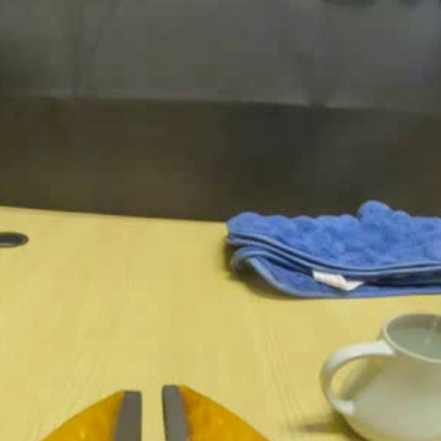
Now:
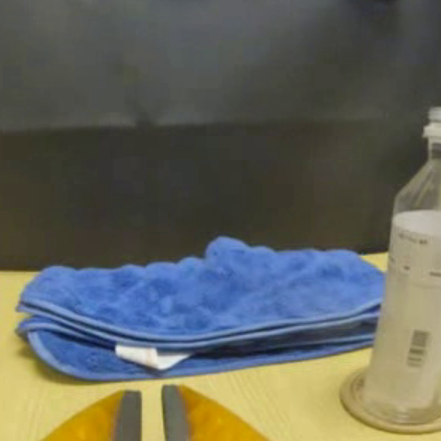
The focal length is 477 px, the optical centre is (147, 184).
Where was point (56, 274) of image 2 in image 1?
[251, 217]
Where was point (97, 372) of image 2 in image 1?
[302, 291]
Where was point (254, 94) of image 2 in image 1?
[402, 90]
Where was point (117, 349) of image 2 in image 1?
[313, 274]
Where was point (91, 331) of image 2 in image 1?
[295, 258]
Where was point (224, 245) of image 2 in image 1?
[375, 207]
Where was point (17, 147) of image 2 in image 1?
[213, 115]
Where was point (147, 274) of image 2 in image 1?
[319, 223]
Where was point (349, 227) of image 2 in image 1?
out of view
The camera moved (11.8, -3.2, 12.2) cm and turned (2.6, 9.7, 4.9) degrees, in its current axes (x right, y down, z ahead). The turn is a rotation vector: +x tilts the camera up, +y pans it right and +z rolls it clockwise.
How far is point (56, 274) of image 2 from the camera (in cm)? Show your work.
In image 1: (251, 217)
Lens distortion: too large to triangulate
Depth by eye ≈ 42.8 cm
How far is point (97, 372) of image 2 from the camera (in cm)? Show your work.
In image 1: (302, 291)
Lens distortion: too large to triangulate
Depth by eye ≈ 32.6 cm
